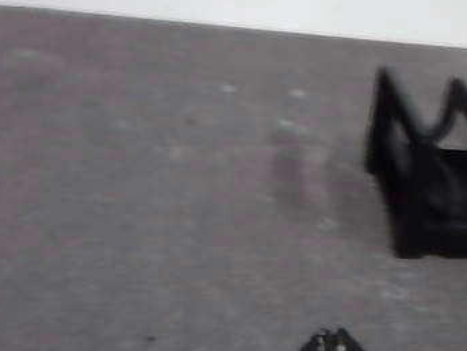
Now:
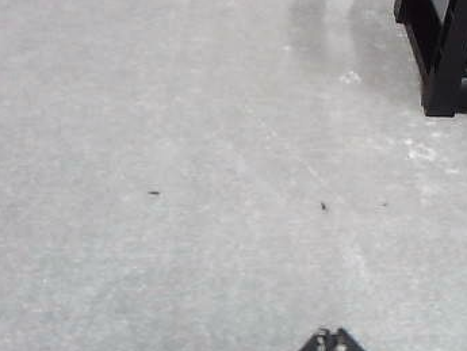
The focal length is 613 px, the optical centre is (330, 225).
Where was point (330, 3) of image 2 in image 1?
[308, 158]
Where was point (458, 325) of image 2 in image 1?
out of view
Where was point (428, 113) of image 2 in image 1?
[398, 255]
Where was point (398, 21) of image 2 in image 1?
[369, 171]
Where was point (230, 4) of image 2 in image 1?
[220, 162]
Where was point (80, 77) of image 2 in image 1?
[84, 233]
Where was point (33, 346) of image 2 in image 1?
out of view
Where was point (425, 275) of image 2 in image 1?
out of view
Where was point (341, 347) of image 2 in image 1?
on the gripper
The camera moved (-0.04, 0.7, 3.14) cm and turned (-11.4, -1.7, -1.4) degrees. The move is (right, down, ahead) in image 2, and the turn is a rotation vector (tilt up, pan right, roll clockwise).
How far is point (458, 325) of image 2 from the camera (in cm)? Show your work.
In image 1: out of view, so can't triangulate
Estimated depth ≈ 23.4 cm
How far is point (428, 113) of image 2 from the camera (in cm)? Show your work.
In image 1: (398, 255)
Lens distortion: small
Without the rotation = (398, 255) rotated by (11.4, 1.7, 1.4) degrees = (418, 134)
Disparity in y = 134 - 113 = 21 px
Pixels from centre = 134 - 225 = -91 px
Depth = (focal length · move down - pixels from centre · move ahead) / disparity = (613 · 0.7 - (-91) · 3.14) / 21 = (429.1 - (-285.74)) / 21 = 714.84 / 21 = 34.0 cm
